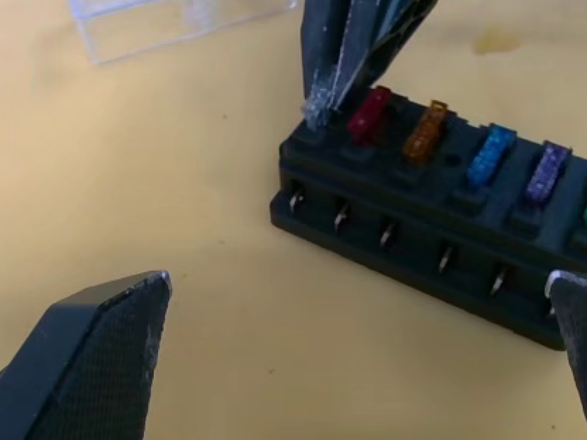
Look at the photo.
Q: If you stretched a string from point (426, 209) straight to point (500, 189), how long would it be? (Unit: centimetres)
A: Approx. 2 cm.
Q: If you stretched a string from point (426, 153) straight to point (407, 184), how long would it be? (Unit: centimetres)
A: Approx. 1 cm.
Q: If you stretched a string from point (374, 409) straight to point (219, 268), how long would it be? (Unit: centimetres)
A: Approx. 6 cm.
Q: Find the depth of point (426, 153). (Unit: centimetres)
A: Approx. 15 cm.
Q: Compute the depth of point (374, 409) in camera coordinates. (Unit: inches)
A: Approx. 6 in.
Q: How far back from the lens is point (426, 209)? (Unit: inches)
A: Approx. 6 in.
